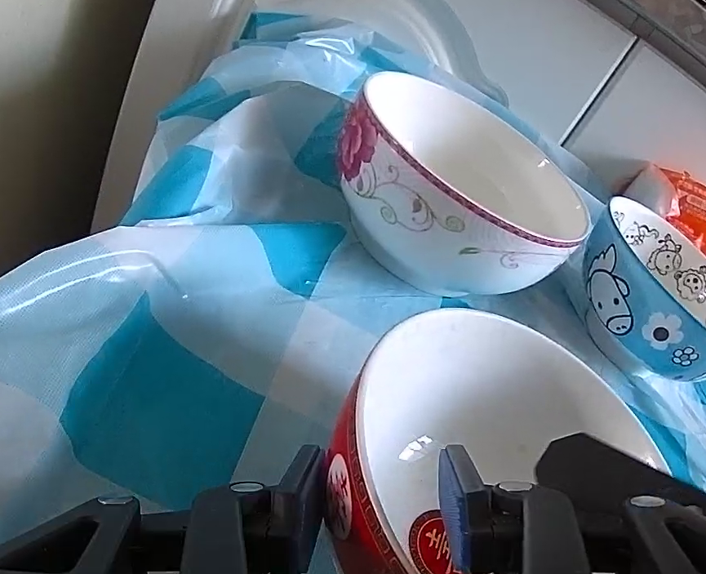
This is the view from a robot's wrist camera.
Q1. which one closer to camera, the point at (218, 30) or the point at (47, 457)? Reply in plain English.
A1. Of the point at (218, 30) and the point at (47, 457), the lower depth value goes to the point at (47, 457).

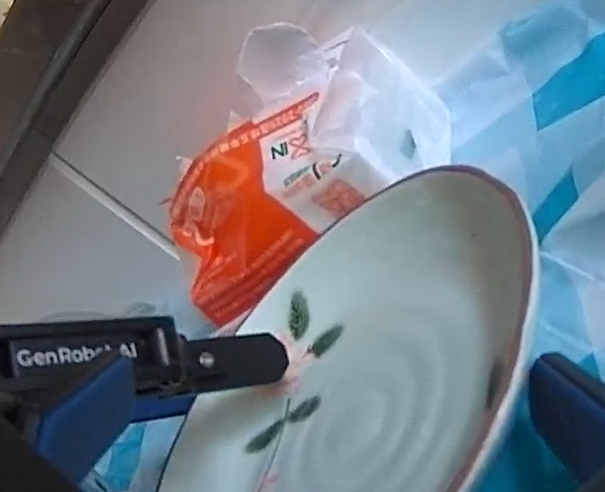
Q2. which one closer to camera, the point at (100, 150) or the point at (380, 273)? Reply in plain English.
A2. Of the point at (100, 150) and the point at (380, 273), the lower depth value goes to the point at (380, 273).

